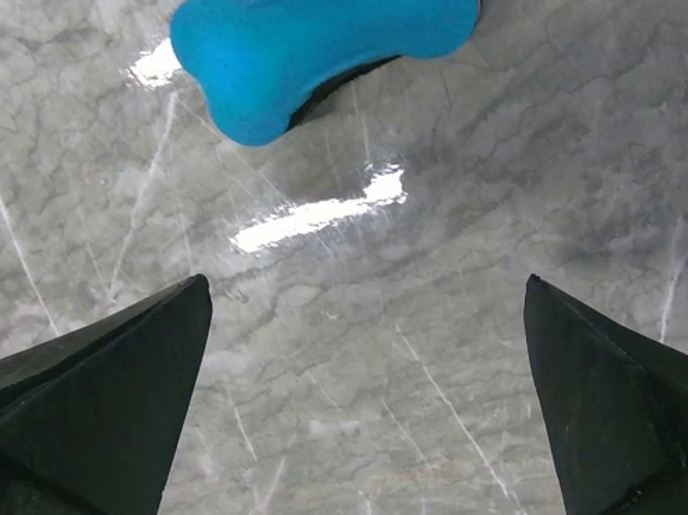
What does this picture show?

It shows a blue bone-shaped object on a glossy grey marbled surface, seen from between the dark fingers of a gripper.

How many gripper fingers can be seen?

Two gripper fingers can be seen.

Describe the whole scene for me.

A shiny grey surface with marble-like veins and pale streaks fills the view, with a bright reflection near the middle. A smooth blue object with rounded, bone-like ends is partly cut off at the top edge. Dark gripper fingers reach in from the lower left and lower right.

Checking: how far is the blue bone-shaped eraser near (324, 10) from my camera right now? A rough figure will do.

Approximately 12cm

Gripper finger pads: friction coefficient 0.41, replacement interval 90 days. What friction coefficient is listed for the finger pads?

A friction coefficient of 0.41.

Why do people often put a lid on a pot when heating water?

A lid keeps heat in, so the water boils sooner.

